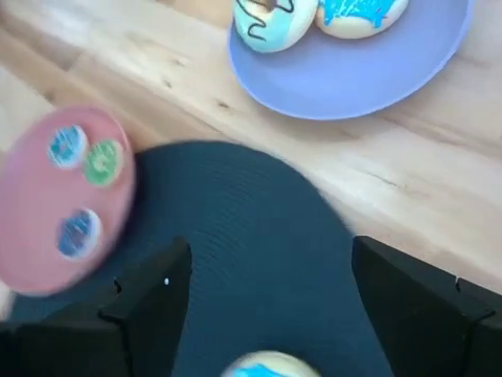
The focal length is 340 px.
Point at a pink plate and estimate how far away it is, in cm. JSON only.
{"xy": [41, 192], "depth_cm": 37.8}
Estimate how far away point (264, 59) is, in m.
0.322
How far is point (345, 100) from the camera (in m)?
0.280
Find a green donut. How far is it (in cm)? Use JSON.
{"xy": [104, 162], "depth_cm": 33.5}
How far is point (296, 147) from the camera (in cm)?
29.5
